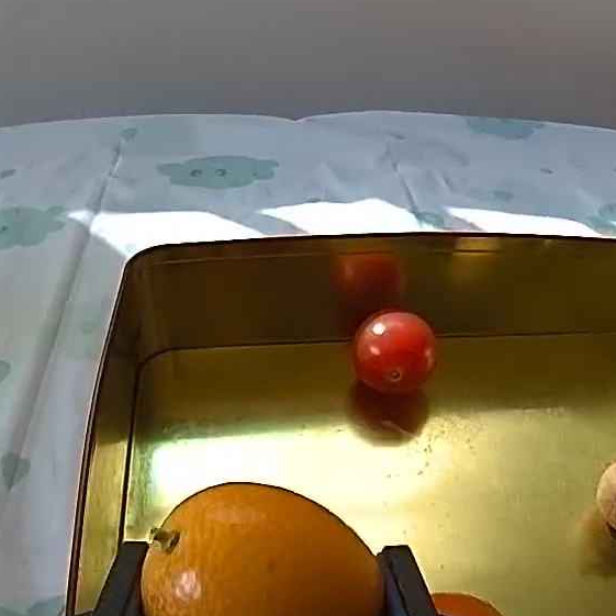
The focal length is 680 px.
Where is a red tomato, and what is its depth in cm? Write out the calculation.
Position in the image: (396, 343)
Edge pixels: (353, 351), (435, 351)
Size in pixels = 435 - 353 = 82 px
Physical size: about 2.9 cm
Distance = focal length * physical size / size in pixels = 680 * 2.9 / 82 = 24.0 cm
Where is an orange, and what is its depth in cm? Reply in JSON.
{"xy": [261, 591], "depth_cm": 9.1}
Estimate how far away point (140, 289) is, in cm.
23.1
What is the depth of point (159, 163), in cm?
38.5
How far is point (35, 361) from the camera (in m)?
0.26
